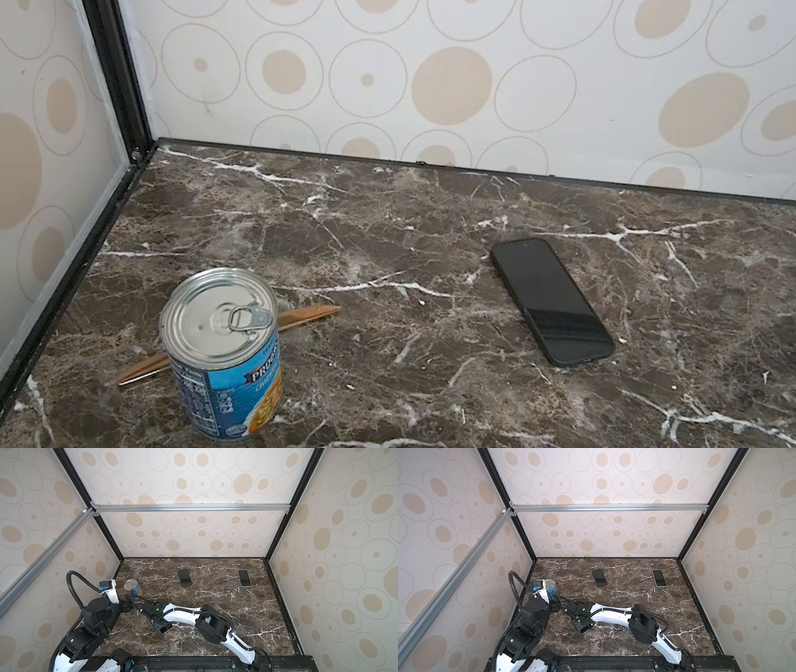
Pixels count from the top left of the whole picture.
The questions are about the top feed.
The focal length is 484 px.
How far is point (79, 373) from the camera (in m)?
0.44
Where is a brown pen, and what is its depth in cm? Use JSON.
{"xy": [308, 315], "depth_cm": 49.2}
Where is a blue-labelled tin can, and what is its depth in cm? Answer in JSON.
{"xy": [221, 363], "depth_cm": 33.1}
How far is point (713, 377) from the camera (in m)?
0.47
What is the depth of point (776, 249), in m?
0.60
